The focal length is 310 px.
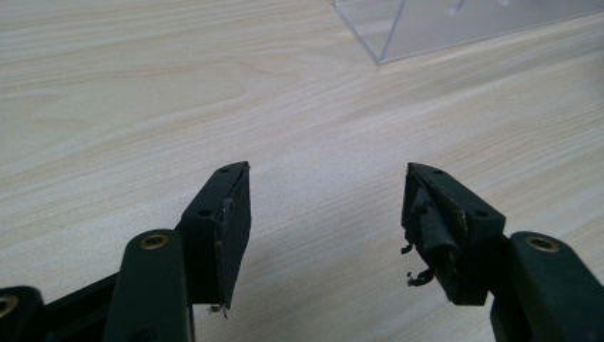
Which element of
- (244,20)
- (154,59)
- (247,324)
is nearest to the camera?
(247,324)

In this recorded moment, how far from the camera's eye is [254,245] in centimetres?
12.2

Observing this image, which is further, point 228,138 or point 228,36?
point 228,36

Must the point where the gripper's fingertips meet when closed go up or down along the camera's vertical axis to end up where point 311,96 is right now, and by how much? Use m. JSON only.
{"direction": "up", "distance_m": 0.047}

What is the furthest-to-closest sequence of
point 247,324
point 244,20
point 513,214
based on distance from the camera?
point 244,20 → point 513,214 → point 247,324

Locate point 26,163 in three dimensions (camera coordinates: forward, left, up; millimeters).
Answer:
(130, 117, 3)

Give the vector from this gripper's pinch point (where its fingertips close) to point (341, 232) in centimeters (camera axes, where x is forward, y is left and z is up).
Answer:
(1.4, -0.6, -1.8)

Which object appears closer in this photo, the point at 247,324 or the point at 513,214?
the point at 247,324

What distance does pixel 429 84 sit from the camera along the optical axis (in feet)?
0.582

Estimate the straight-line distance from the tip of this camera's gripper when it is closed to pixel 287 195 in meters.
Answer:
0.026

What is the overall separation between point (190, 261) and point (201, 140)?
0.278 feet

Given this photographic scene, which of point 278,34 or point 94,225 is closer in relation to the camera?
point 94,225

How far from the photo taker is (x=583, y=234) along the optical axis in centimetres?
13.6

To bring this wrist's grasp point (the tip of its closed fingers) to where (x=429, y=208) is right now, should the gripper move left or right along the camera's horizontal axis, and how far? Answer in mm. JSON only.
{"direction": "right", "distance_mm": 21}

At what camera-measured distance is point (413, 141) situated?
15.5cm

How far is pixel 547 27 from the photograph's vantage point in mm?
216

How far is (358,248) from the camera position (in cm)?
12.5

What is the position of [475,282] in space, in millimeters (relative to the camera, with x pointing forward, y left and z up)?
(66, -37, -24)

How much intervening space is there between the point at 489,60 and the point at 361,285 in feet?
0.546

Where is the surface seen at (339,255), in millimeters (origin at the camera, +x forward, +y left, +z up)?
(123, -15, -34)

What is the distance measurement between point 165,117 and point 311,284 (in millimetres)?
103

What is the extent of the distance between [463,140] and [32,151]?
0.663 feet

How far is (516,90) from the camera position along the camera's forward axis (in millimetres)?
181

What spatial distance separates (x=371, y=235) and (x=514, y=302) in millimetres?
73

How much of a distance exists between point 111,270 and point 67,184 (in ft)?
0.143

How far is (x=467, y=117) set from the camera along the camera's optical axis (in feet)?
0.547

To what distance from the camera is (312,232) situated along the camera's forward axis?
0.416ft
